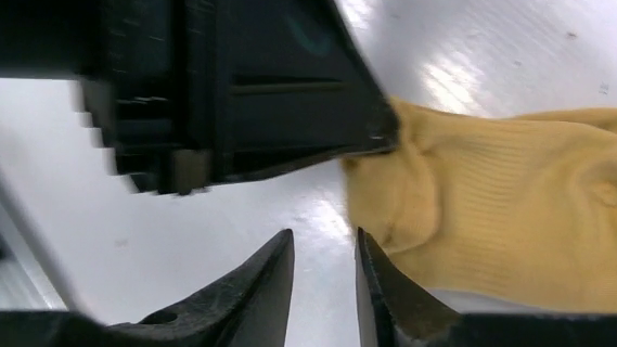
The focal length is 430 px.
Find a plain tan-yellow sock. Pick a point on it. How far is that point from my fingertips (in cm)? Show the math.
Where the fingertips would meet: at (323, 242), depth ≈ 14.9 cm
Plain tan-yellow sock: at (548, 208), depth ≈ 16.5 cm
Forward = object depth - fingertip depth = 16.5 - 14.9 = 1.6 cm
Right of the fingertips ≈ 8.7 cm
Down from the fingertips ≈ -1.1 cm
Distance = √(forward² + right² + down²) = √(1.6² + 8.7² + (-1.1)²) = 8.9 cm
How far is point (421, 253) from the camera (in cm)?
18.0
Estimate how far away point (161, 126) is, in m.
0.086
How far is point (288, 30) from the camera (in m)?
0.119
